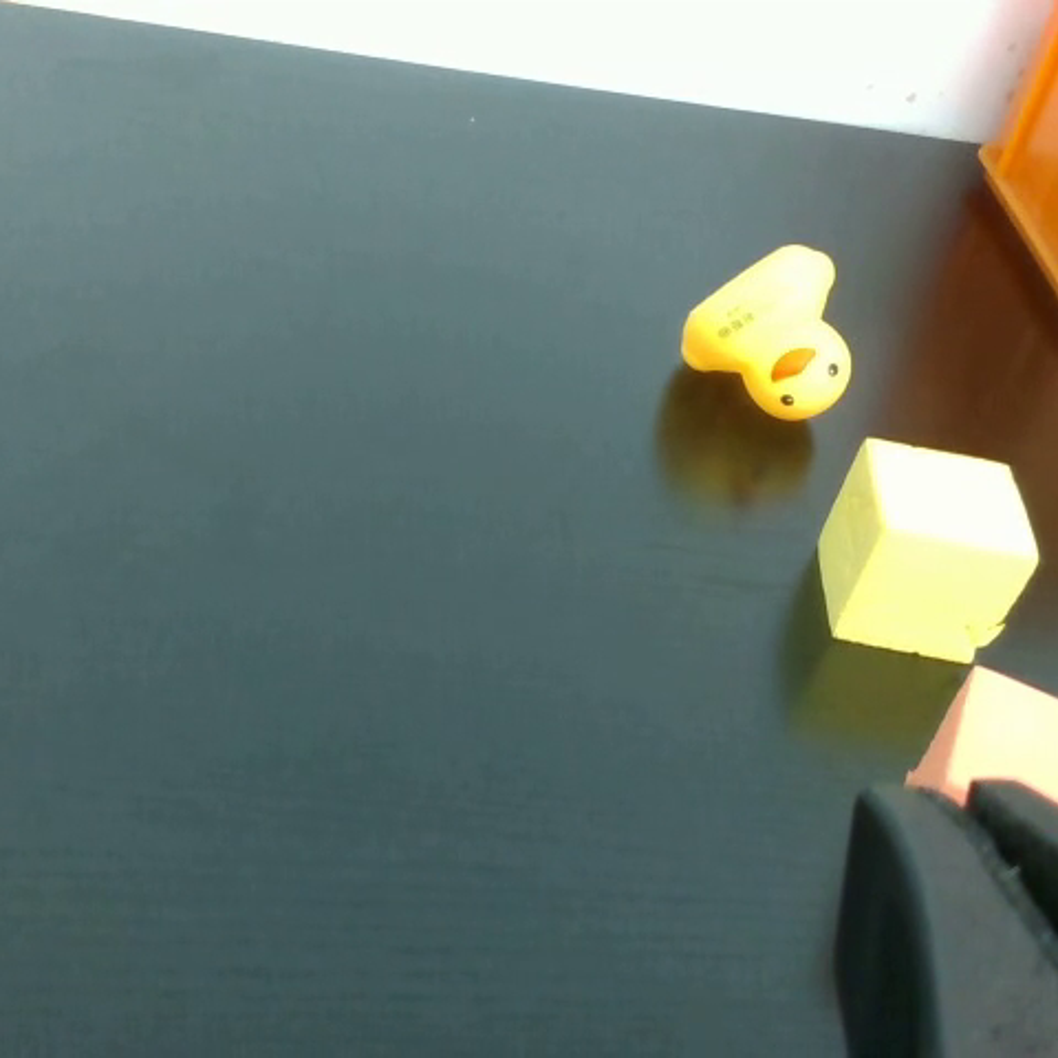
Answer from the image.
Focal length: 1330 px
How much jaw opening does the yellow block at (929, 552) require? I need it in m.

0.05 metres

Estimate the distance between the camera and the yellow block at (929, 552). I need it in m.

0.31 metres

